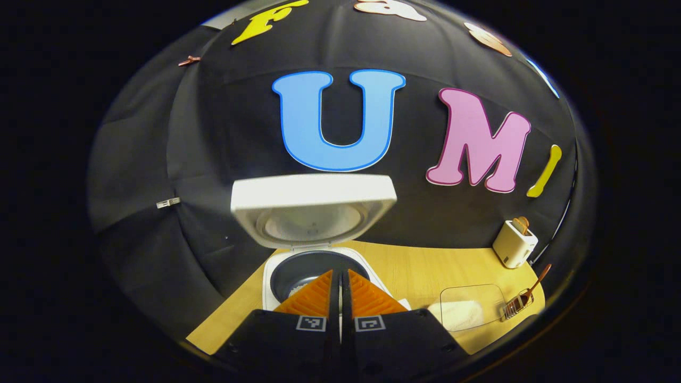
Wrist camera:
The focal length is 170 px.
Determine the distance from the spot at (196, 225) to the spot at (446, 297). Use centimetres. 87.4cm
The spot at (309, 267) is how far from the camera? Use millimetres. 389mm
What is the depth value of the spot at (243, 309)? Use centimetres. 29.6cm
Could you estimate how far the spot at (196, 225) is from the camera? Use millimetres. 493mm
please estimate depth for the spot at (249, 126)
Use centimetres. 42.6cm
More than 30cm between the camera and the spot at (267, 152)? Yep
